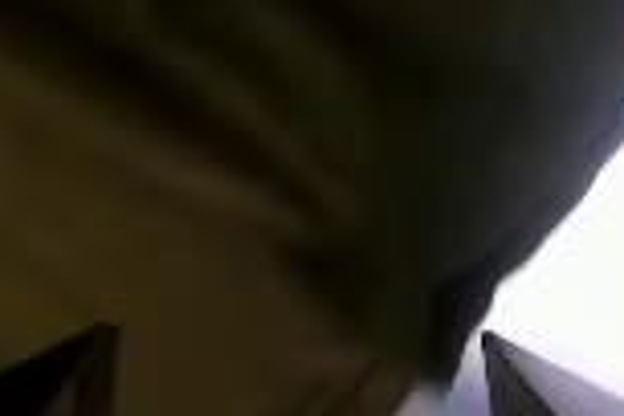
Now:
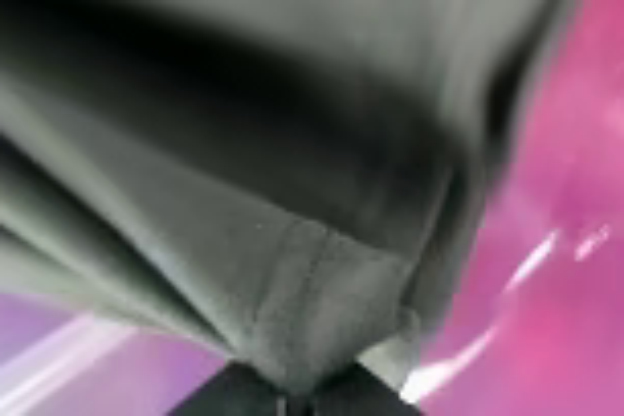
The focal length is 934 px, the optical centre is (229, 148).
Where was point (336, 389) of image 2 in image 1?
on the gripper
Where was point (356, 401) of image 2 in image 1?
on the gripper
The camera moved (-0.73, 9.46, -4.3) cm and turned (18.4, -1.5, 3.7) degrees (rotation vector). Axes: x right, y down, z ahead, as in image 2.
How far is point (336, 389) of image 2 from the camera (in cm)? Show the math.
Same point in image 1: it moves with the camera, so can't triangulate
Depth by eye: about 13.1 cm
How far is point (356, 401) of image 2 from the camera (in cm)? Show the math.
Same point in image 1: it moves with the camera, so can't triangulate
Depth by eye: about 12.6 cm
